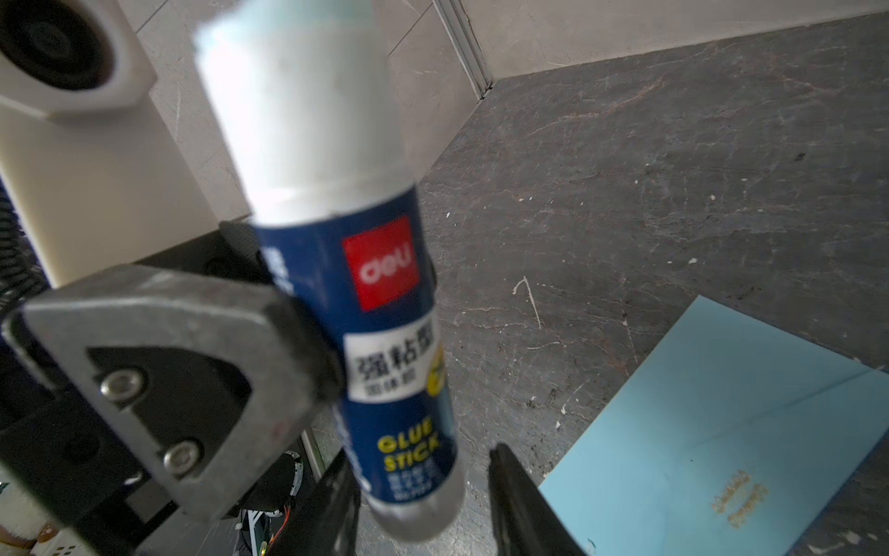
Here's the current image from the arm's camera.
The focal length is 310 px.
Would shifting the light blue envelope @ (729, 439) a little to the left in the picture bring it closer to the glue stick @ (291, 59) there?
yes
Would it be false to say the glue stick @ (291, 59) is to the left of the light blue envelope @ (729, 439) from the camera's view?
no
If a loop walks image rows from top to bottom, which of the glue stick @ (291, 59) or the light blue envelope @ (729, 439) does it hit first?
the glue stick
